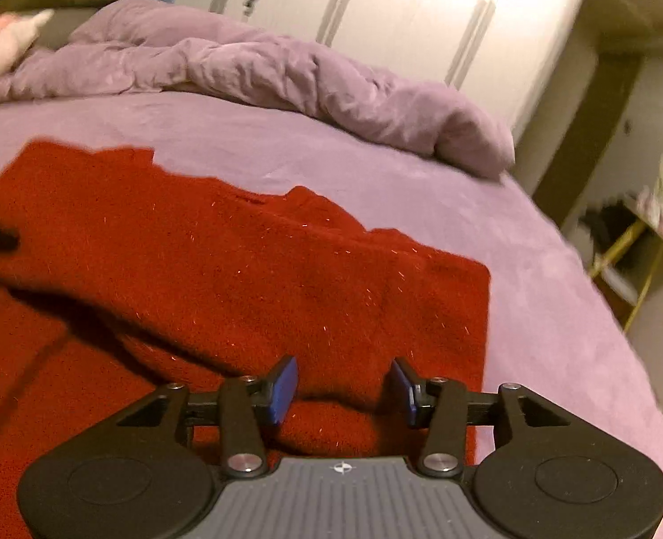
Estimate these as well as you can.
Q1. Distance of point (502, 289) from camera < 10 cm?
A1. no

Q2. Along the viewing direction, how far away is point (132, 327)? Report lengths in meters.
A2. 0.132 m

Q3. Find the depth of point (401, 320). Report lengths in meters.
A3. 0.186 m

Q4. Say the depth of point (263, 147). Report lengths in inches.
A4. 17.8 in

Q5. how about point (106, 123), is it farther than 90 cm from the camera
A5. no

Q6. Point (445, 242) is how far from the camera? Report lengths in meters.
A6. 0.361 m

